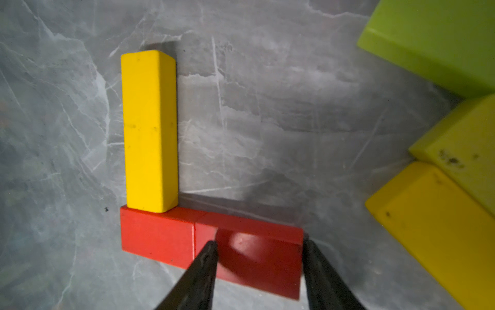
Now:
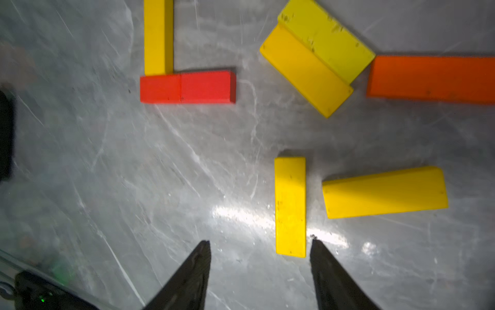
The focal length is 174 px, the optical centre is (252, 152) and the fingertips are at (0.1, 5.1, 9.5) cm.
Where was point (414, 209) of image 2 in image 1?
out of view
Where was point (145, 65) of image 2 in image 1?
[127, 189]
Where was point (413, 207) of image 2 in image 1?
out of view
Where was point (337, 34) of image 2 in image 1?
out of view
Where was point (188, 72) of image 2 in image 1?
[206, 207]
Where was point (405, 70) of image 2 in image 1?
out of view
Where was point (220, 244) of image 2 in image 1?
out of view
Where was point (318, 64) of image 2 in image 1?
out of view
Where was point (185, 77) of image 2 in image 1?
[202, 223]
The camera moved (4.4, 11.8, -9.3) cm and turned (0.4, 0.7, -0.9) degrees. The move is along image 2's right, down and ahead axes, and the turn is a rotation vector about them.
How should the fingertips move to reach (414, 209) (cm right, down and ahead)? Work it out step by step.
In image 1: out of view, so can't triangulate
Depth by eye ≈ 14.0 cm
Right of the camera ≈ 13.1 cm
Down from the camera ≈ 4.3 cm
Offset = (right, down, depth) − fingertips = (13.1, 4.3, 14.0) − (0.1, 5.1, 9.5) = (13.0, -0.8, 4.5) cm
Is that point where the fingertips would close? no
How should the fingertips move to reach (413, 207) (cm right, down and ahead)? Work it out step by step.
In image 1: out of view, so can't triangulate
Depth by eye ≈ 14.0 cm
Right of the camera ≈ 13.0 cm
Down from the camera ≈ 4.1 cm
Offset = (right, down, depth) − fingertips = (13.0, 4.1, 14.0) − (0.1, 5.1, 9.5) = (12.9, -1.0, 4.5) cm
Is that point where the fingertips would close? no
